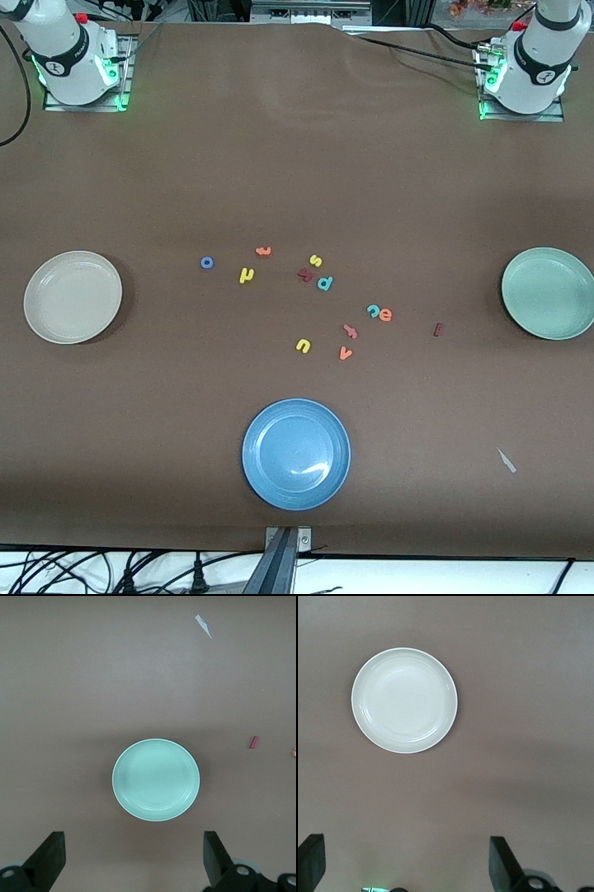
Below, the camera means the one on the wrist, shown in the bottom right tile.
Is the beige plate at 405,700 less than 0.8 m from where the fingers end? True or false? true
